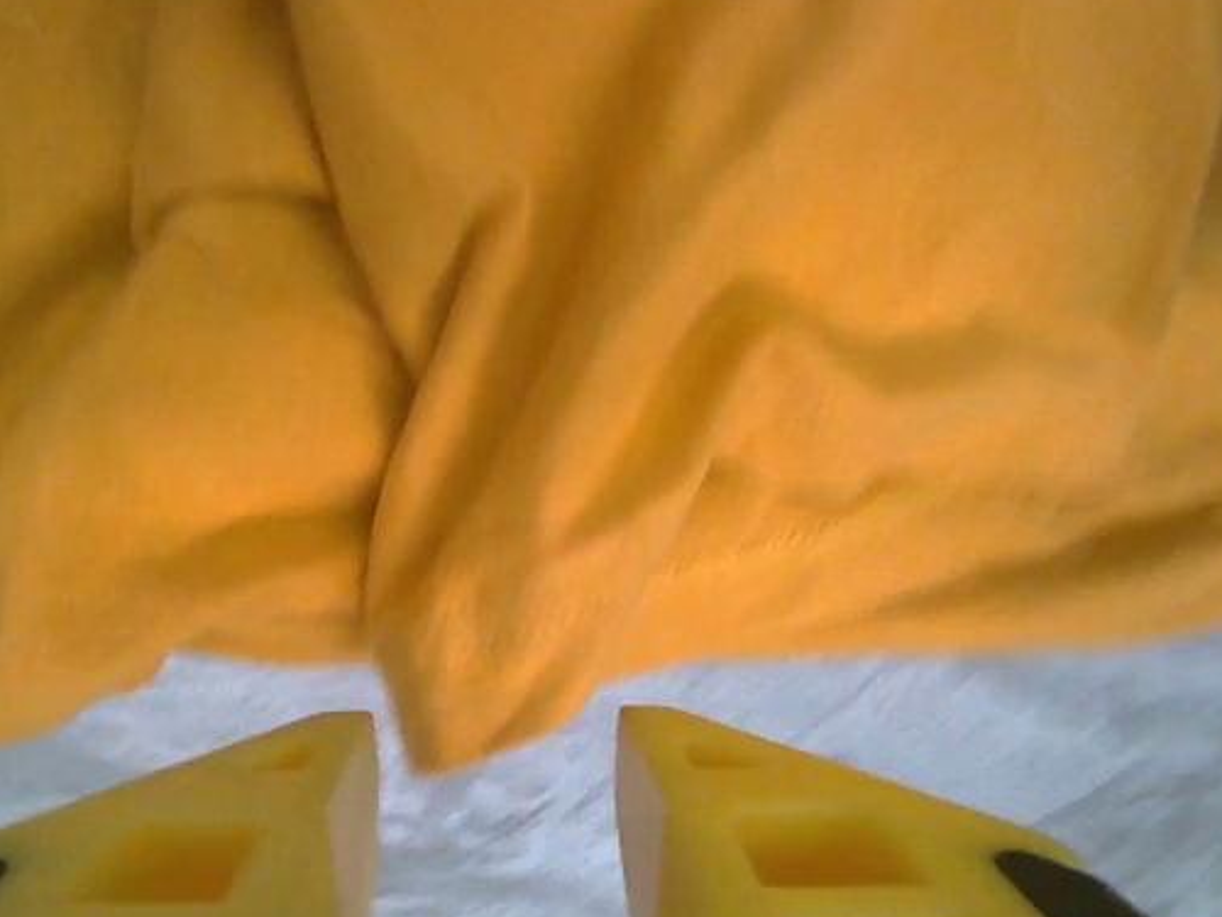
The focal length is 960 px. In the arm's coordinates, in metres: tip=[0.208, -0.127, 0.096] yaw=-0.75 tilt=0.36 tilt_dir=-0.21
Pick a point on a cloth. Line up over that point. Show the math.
Cloth: at (519, 262)
Spot straight below the gripper: (371, 532)
Error right in the picture ≈ 0.024 m
Error up in the picture ≈ 0.040 m
Picture right, in the arm's axes = (cos(yaw), sin(yaw)) = (cos(-0.75), sin(-0.75)) = (0.732, -0.682)
Picture up, in the arm's axes = (-sin(yaw), cos(yaw)) = (0.682, 0.732)
Move = error right * picture right + error up * picture up = 0.024 * (0.732, -0.682) + 0.040 * (0.682, 0.732) = (0.045, 0.013) m
Target = tip + move = (0.208, -0.127) + (0.045, 0.013) = (0.253, -0.114) m
Distance to move = sqrt(0.045^2 + 0.013^2) = 0.047 m
Lined up to begin with (within 0.02 m)? 0.047 >= 0.02, so no
